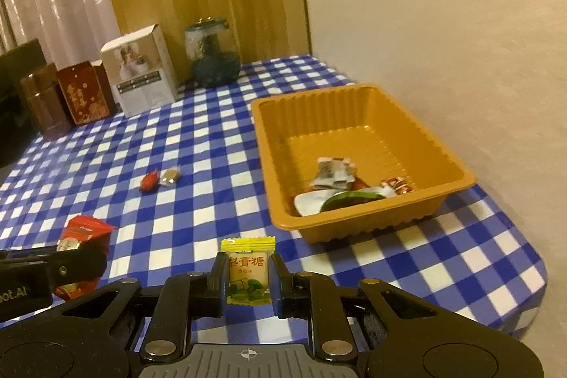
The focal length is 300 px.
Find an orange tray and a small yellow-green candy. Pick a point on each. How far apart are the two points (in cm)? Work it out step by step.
Orange tray: pixel (422, 136), depth ≈ 31.9 cm
Small yellow-green candy: pixel (248, 273), depth ≈ 13.6 cm
Gap across the image ≈ 23.6 cm
Depth gap = 31.9 − 13.6 = 18.3 cm
Total distance = √(gap across the image² + depth gap²) = √(23.6² + 18.3²) = 29.9 cm
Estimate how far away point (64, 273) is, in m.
0.122
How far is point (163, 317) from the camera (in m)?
0.068
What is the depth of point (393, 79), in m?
0.461
